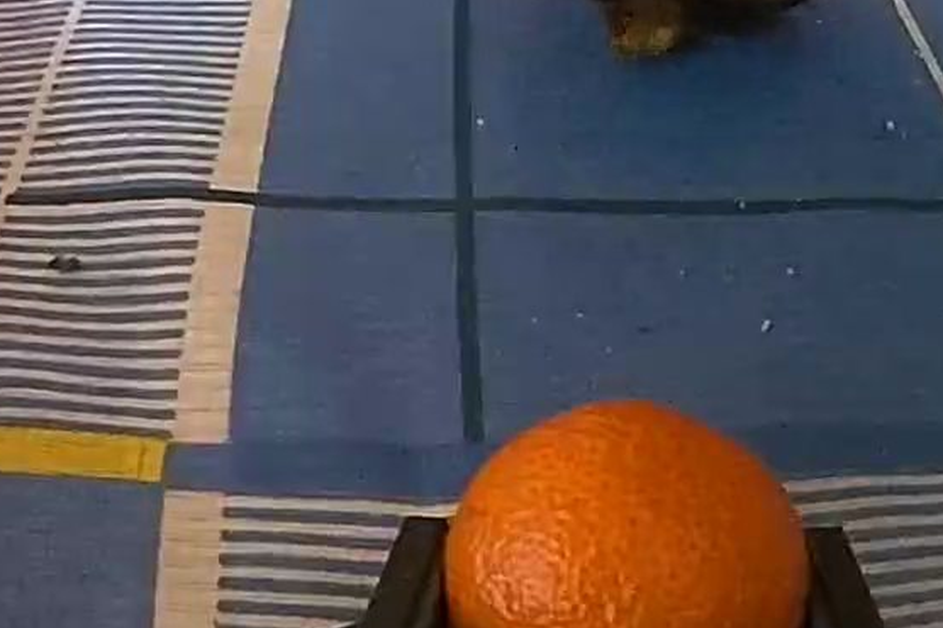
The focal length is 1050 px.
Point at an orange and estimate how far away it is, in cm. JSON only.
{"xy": [621, 555], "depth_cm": 9.6}
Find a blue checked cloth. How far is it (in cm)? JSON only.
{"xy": [206, 189], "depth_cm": 15.7}
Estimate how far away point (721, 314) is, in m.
0.157
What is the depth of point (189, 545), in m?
0.120
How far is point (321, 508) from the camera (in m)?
0.126
